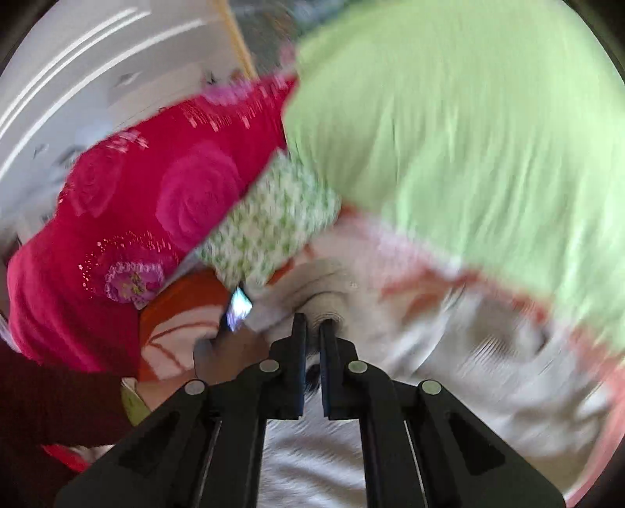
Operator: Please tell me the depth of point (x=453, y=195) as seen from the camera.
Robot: I'd say 27.7 cm.
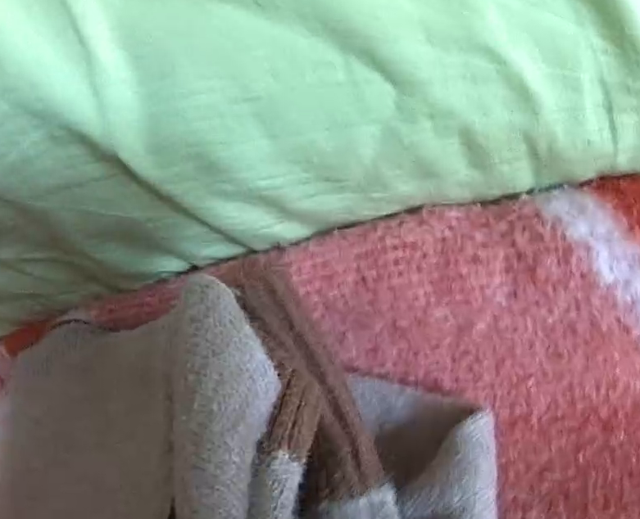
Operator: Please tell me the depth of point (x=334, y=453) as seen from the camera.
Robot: I'd say 10.6 cm.
